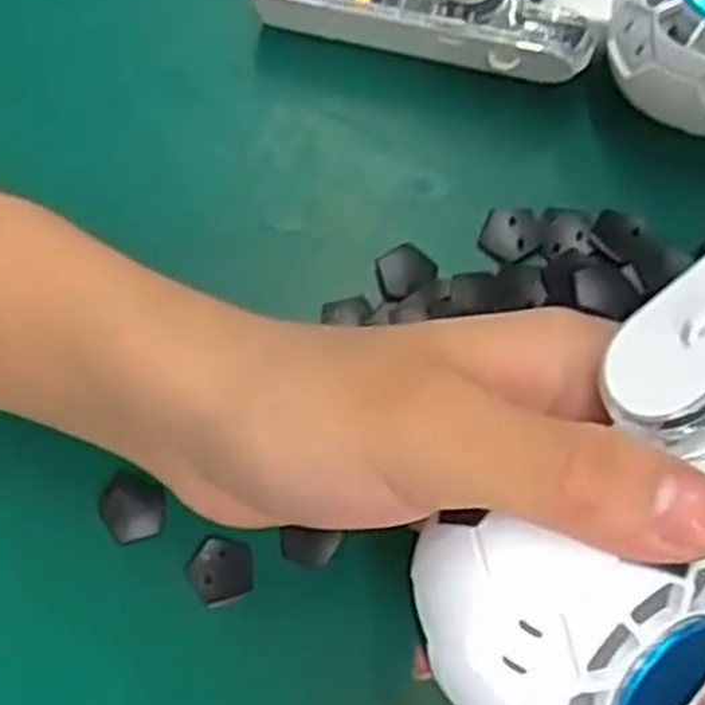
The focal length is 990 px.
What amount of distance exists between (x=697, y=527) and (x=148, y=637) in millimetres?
179

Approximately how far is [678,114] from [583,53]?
34 mm

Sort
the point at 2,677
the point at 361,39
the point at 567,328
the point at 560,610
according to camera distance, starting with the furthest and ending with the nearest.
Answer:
the point at 361,39 > the point at 2,677 > the point at 567,328 > the point at 560,610

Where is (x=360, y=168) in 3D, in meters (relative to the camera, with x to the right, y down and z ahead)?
(0.002, -0.060, 0.326)

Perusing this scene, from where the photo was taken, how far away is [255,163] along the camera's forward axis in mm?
333

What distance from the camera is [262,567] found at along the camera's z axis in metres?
0.29

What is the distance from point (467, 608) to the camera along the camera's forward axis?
0.624 feet

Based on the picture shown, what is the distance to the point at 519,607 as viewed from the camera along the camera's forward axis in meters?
0.18

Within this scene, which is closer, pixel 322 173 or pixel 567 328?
pixel 567 328

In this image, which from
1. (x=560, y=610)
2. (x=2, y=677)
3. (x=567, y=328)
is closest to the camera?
(x=560, y=610)

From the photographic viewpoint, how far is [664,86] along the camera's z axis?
292mm

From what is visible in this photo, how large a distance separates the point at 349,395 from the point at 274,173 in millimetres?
156

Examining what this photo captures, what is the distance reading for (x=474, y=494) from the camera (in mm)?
184

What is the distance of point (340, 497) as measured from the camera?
0.633 ft

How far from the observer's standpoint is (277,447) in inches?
7.64

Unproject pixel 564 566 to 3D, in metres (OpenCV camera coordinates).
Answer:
(0.038, 0.038, 0.181)

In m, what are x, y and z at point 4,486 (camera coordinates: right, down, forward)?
(-0.102, 0.040, 0.285)

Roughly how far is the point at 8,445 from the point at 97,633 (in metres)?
0.06

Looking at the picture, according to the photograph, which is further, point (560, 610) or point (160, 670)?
point (160, 670)

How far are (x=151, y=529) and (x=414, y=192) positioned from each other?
135 mm

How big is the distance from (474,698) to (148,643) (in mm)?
134

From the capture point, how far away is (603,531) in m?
0.17

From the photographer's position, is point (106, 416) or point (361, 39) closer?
point (106, 416)
